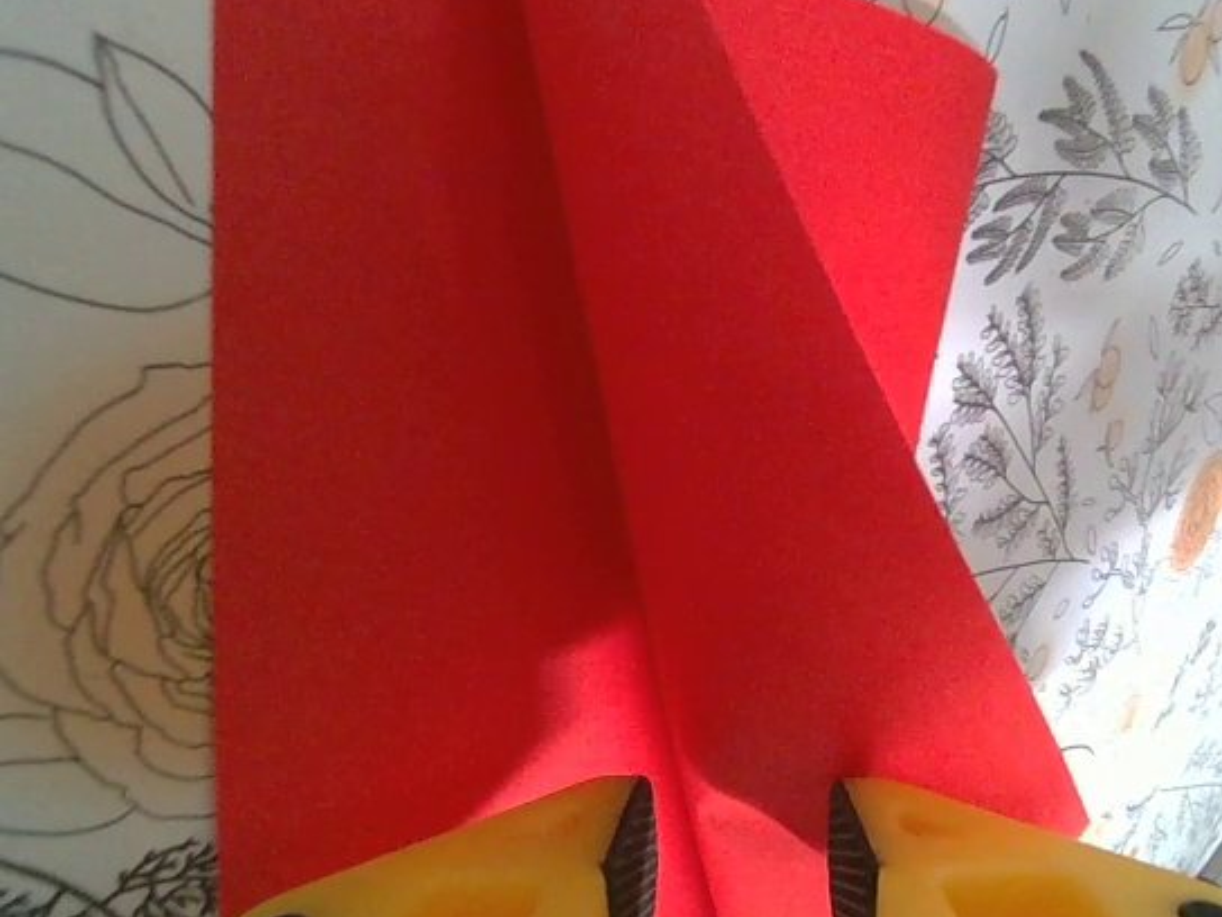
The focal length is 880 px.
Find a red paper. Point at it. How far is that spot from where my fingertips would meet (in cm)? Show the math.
Where the fingertips would meet: pixel (743, 816), depth: about 9.4 cm
Red paper: pixel (576, 327), depth: about 8.5 cm
Ahead = object depth - fingertip depth = 8.5 - 9.4 = -0.9 cm
Right of the fingertips: about -1.6 cm
Down from the fingertips: about -5.1 cm
Total distance = sqrt(ahead^2 + right^2 + down^2) = sqrt((-0.9)^2 + (-1.6)^2 + (-5.1)^2) = 5.4 cm
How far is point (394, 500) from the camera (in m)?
0.077
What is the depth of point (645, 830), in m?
0.088
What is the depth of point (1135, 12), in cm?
14.4
